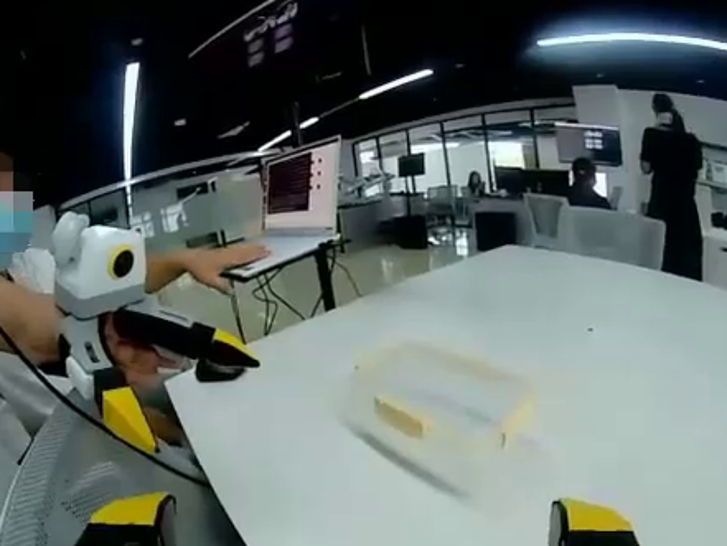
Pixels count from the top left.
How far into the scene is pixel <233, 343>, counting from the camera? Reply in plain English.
The depth of pixel <233, 343> is 28cm.
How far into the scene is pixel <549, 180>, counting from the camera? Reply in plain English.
The depth of pixel <549, 180> is 413cm.
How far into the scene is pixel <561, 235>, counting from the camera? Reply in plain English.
The depth of pixel <561, 235> is 120cm.
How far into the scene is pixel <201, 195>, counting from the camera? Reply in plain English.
The depth of pixel <201, 195> is 527cm.
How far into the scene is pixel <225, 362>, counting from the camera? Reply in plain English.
The depth of pixel <225, 362> is 28cm.
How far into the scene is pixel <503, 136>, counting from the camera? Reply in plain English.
The depth of pixel <503, 136> is 493cm.
